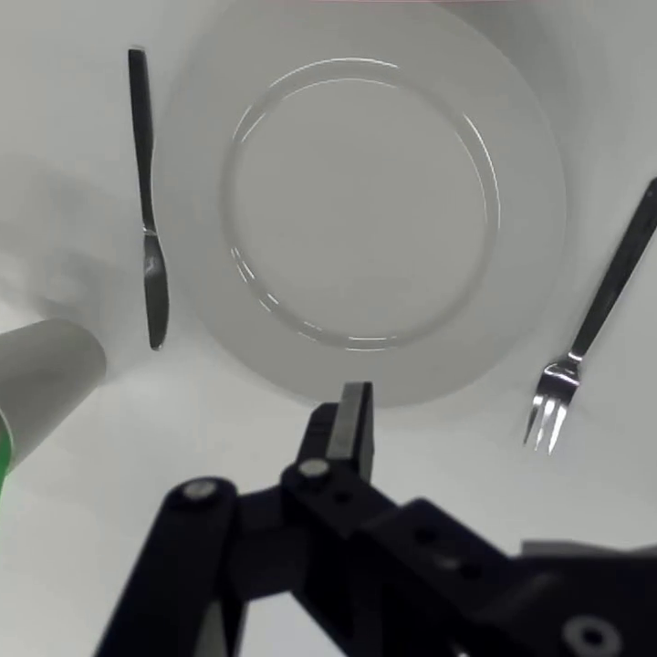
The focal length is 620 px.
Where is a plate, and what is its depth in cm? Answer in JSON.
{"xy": [362, 209], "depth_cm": 39.3}
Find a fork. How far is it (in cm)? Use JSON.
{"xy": [598, 309], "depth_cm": 39.3}
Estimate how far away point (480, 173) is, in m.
0.370
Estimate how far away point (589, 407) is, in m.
0.420
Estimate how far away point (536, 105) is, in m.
0.334
